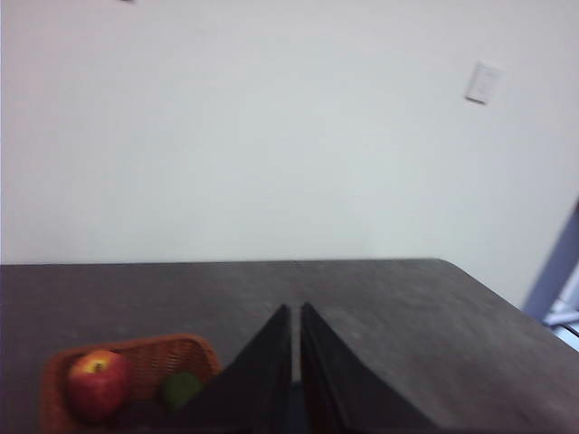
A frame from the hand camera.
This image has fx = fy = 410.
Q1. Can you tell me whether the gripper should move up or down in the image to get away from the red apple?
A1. up

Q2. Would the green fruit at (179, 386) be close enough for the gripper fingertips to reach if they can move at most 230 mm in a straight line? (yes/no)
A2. no

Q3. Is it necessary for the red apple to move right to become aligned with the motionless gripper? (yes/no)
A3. yes

